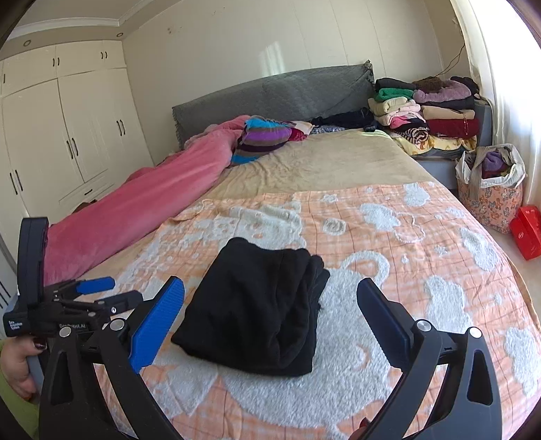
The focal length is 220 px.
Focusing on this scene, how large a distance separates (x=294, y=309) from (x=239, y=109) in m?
2.103

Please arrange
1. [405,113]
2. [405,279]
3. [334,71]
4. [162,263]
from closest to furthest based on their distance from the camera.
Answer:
1. [405,279]
2. [162,263]
3. [405,113]
4. [334,71]

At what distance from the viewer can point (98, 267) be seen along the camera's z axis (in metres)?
0.590

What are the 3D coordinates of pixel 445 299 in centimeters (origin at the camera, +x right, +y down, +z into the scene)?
(28.8, 13.0, 24.6)

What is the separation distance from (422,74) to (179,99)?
2.831 m

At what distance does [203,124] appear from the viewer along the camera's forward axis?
2064 millimetres

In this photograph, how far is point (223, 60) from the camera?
1849 mm

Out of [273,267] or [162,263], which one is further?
[162,263]

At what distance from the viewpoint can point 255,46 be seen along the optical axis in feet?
5.642

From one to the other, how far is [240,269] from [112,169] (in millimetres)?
2614

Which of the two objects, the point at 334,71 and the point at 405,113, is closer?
the point at 405,113

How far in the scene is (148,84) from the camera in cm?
209.1

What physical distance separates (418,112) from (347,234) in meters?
1.429

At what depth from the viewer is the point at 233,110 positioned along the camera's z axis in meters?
1.961

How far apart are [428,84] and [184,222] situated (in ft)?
6.411

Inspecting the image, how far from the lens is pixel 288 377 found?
226mm

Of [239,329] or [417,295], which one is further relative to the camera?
[417,295]

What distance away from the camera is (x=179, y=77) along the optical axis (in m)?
2.006

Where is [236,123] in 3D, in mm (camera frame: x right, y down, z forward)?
(-264, -747, 1525)

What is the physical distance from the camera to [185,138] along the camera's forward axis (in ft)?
7.133

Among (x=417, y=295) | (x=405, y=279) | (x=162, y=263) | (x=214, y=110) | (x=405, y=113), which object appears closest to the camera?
(x=417, y=295)

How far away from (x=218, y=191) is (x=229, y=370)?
2.557ft

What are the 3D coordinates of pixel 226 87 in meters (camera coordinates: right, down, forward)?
(-0.491, -1.462, 2.016)
